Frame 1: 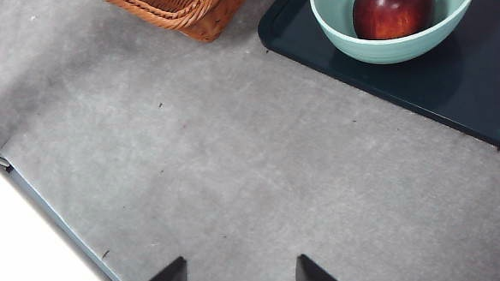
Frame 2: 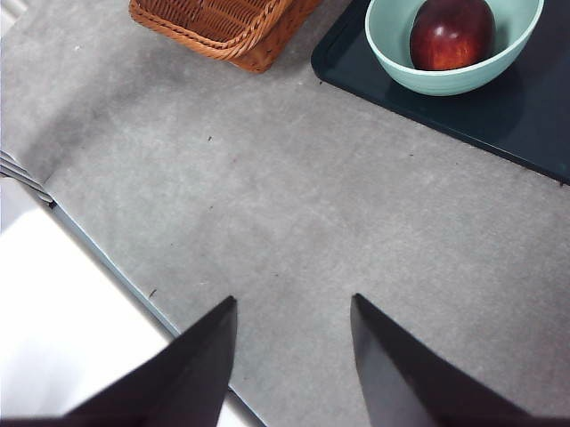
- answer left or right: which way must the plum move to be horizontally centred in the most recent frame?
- left
